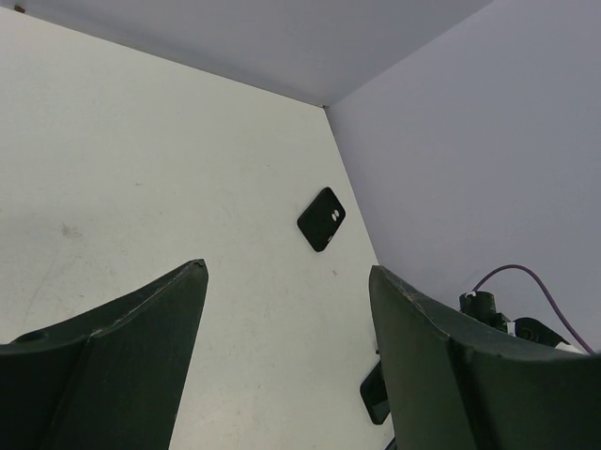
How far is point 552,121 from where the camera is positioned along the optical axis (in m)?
0.66

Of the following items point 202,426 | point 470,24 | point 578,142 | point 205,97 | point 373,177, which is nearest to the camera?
point 202,426

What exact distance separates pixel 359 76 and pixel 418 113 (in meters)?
0.16

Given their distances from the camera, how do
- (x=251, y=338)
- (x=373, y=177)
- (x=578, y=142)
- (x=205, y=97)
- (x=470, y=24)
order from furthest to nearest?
(x=373, y=177) > (x=470, y=24) > (x=578, y=142) > (x=205, y=97) > (x=251, y=338)

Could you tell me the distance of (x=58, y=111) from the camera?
0.40 m

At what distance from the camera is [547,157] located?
26.44 inches

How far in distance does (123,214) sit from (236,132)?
260 mm

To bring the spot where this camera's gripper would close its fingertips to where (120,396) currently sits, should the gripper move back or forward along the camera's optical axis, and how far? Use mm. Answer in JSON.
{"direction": "back", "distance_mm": 67}

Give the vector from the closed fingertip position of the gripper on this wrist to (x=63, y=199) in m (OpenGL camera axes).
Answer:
(-0.235, 0.048, -0.224)

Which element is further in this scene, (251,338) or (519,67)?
(519,67)

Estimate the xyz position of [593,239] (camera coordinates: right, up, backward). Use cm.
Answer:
(52.3, -1.8, -64.5)

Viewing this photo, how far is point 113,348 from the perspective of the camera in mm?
79

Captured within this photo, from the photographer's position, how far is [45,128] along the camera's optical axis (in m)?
0.38

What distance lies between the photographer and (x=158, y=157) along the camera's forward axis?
479 mm

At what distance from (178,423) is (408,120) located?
0.72m

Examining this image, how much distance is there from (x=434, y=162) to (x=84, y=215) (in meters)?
0.67

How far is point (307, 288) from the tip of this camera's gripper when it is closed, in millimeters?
477

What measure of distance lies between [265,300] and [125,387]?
458 mm

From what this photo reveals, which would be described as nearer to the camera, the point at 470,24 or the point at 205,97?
the point at 205,97

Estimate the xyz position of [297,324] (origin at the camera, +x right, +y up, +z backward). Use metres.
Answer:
(-0.002, -0.148, -0.570)

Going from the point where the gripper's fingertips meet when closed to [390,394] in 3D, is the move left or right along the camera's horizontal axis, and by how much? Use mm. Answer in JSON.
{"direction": "right", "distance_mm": 34}

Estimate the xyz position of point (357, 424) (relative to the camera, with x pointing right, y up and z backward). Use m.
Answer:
(0.096, -0.319, -0.599)

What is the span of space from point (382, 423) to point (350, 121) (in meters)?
0.66

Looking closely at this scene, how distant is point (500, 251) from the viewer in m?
0.73

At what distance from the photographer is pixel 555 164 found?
0.67m

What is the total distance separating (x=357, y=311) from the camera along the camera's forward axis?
706 mm

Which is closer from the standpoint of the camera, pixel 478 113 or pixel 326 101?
pixel 478 113
